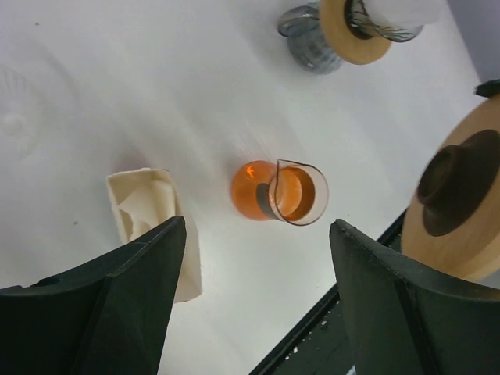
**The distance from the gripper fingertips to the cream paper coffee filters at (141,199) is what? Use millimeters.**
188 mm

